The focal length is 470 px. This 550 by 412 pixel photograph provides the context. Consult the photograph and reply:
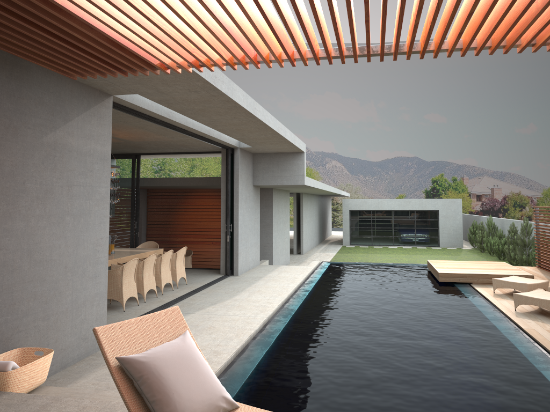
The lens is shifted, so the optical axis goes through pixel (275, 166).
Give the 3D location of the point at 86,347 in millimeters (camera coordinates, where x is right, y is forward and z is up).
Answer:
(-2251, 5659, -2169)

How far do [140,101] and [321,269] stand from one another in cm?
805

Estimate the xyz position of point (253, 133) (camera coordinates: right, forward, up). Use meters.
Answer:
(-0.44, 9.83, 0.67)

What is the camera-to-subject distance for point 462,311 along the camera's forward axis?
8.06 m

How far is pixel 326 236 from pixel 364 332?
27.7 metres

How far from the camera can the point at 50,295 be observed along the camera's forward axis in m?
5.06

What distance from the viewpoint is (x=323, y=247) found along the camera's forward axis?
27.2 metres

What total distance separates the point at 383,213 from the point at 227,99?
23.0m

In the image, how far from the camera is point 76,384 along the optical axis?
15.8 feet

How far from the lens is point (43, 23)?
10.9 feet

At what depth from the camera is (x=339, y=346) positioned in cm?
612

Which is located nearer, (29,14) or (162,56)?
(29,14)

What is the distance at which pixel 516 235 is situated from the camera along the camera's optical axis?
62.2ft

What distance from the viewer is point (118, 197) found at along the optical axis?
1368cm

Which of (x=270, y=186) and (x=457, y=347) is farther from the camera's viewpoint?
(x=270, y=186)

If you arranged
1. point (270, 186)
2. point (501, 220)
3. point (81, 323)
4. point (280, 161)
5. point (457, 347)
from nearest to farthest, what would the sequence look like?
point (81, 323)
point (457, 347)
point (280, 161)
point (270, 186)
point (501, 220)

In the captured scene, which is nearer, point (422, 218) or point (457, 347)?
point (457, 347)

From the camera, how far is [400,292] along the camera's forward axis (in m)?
9.80

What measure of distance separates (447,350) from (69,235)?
4784mm

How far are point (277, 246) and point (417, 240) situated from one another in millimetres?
13677

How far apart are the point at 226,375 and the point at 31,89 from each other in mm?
3605

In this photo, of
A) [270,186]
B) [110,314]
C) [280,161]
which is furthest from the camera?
[270,186]

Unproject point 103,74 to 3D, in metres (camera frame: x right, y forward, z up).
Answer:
(-1.68, 4.65, 0.90)
